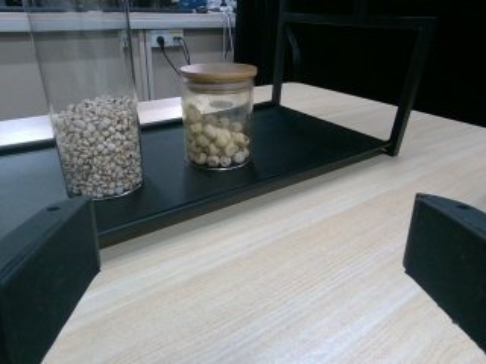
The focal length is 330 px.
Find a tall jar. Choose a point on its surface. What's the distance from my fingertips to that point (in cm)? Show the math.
Where the fingertips would meet: pixel (252, 204), depth: about 11.4 cm
Tall jar: pixel (81, 31), depth: about 21.5 cm
Ahead = object depth - fingertip depth = 21.5 - 11.4 = 10.1 cm
Right of the fingertips: about -10.4 cm
Down from the fingertips: about -10.7 cm
Total distance = sqrt(ahead^2 + right^2 + down^2) = sqrt(10.1^2 + (-10.4)^2 + (-10.7)^2) = 18.0 cm
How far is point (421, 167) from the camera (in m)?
0.366
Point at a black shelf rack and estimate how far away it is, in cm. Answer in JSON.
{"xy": [306, 147], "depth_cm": 38.7}
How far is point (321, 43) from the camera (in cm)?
129.7
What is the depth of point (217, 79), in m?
0.291
